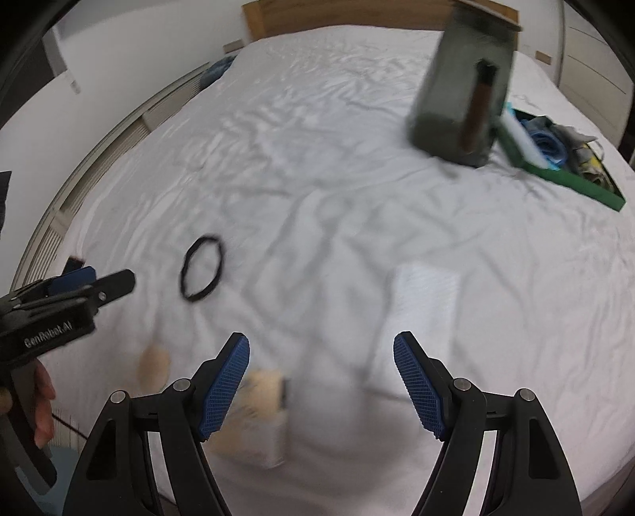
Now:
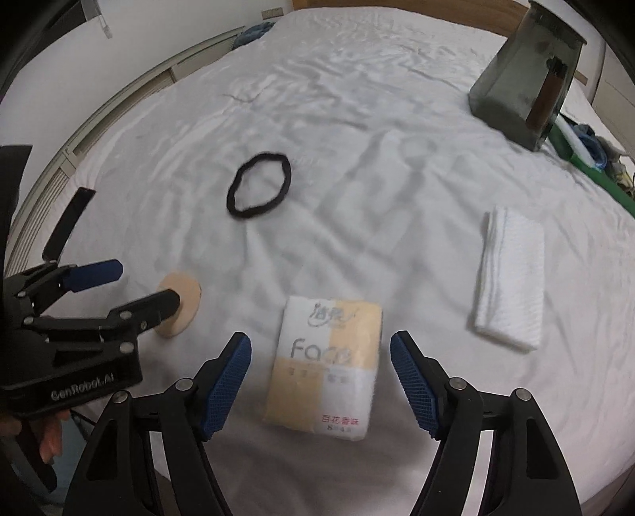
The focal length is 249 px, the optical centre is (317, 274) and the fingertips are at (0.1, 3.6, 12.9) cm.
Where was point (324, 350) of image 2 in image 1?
[239, 408]
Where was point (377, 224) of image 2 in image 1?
[287, 299]
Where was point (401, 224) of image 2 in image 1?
[306, 297]
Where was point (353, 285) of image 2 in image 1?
[268, 354]
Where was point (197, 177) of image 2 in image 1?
[158, 260]
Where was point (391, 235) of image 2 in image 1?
[297, 309]
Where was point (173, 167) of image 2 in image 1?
[140, 248]
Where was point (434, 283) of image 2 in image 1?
[330, 350]
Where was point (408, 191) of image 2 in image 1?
[316, 262]
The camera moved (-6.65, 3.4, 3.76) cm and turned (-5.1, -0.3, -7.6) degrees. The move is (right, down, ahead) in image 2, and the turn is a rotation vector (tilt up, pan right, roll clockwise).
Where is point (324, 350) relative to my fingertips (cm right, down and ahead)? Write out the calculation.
Match in image 1: (239, 408)
Lens distortion: too large to triangulate
Depth by eye ~ 12.6 cm
Right of the camera ~ 0.4 cm
Down from the camera ~ 4.0 cm
Offset = (right, down, depth) - fingertips = (0.4, 4.0, 12.6) - (0.1, 3.6, 12.9) = (0.3, 0.4, -0.3) cm
Between the fingers? yes
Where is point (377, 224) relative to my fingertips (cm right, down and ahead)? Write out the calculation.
Match in image 1: (287, 299)
Lens distortion: small
With the camera's turn undone = (287, 299) rotated by (5.1, 0.3, 7.6) degrees = (287, 273)
Disparity in x = 287 - 377 = -90 px
Pixels from centre = 287 - 317 = -30 px
Depth = (focal length * move right - pixels from centre * move ahead) / disparity = (249 * (-6.65) - (-30) * 3.76) / (-90) = (-1655.85 - (-112.8)) / (-90) = -1543.05 / (-90) = 17.1 cm
Right of the camera ~ 4.3 cm
Down from the camera ~ -3.6 cm
Offset = (right, down, depth) - fingertips = (4.3, -3.6, 17.1) - (0.1, 3.6, 12.9) = (4.2, -7.2, 4.2) cm
Between the fingers? no
